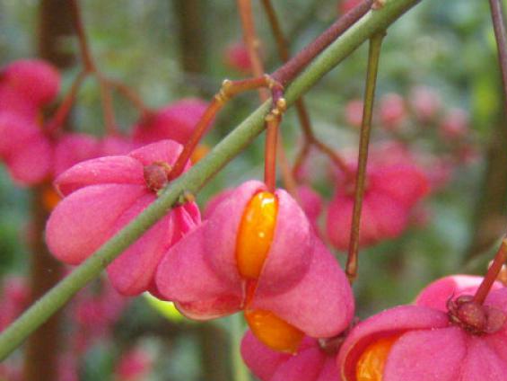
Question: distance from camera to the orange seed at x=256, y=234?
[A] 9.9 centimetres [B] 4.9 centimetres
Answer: A

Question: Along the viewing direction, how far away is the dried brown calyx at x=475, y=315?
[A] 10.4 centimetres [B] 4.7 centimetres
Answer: A

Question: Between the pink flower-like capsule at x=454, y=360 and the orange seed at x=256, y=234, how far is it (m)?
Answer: 0.016 metres.

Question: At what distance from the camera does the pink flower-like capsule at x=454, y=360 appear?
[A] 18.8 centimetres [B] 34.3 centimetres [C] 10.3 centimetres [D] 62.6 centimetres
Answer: C

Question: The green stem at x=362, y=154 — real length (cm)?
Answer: 1.7 centimetres.

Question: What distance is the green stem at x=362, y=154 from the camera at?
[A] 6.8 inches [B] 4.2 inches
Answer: B

